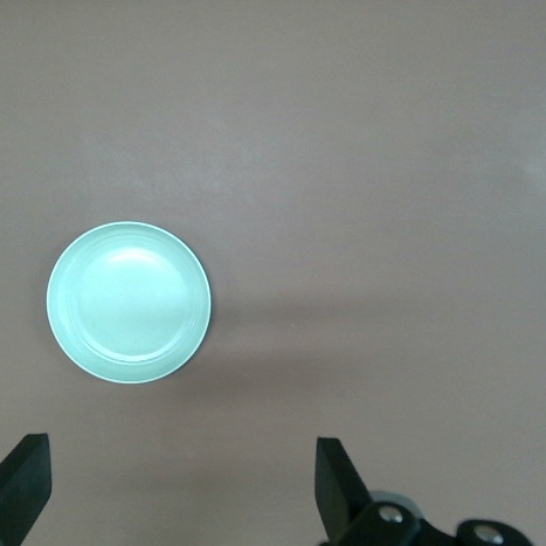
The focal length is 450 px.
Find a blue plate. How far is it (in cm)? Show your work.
Position in the image: (129, 295)
Edge pixels: (47, 302), (209, 302)
Span in the image = 209 - 47 = 162 px
Actual span ≈ 19.7 cm
Distance from the camera = focal length × actual span / span in the image = 450 × 19.7 / 162 = 54.7 cm
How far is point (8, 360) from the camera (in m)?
0.58
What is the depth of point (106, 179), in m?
0.56
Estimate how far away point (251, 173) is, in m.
0.55
